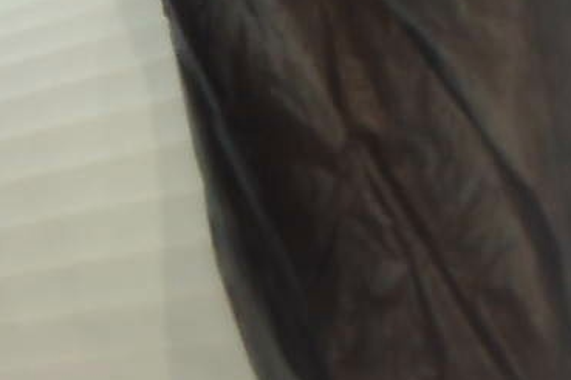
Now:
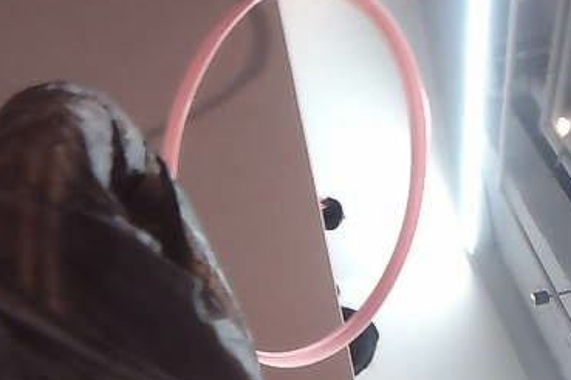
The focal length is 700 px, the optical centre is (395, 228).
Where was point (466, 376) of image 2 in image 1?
out of view
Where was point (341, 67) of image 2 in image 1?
out of view
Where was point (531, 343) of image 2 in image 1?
out of view
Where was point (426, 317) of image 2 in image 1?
out of view
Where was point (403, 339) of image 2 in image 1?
out of view
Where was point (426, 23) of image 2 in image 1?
out of view
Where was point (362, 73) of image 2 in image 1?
out of view
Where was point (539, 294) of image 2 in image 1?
out of view
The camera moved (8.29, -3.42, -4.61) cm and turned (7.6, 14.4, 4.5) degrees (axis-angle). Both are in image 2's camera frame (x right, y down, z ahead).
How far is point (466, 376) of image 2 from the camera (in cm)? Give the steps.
Match in image 1: out of view, so can't triangulate
Depth ≈ 545.2 cm
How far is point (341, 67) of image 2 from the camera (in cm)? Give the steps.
Match in image 1: out of view, so can't triangulate
Depth ≈ 550.3 cm
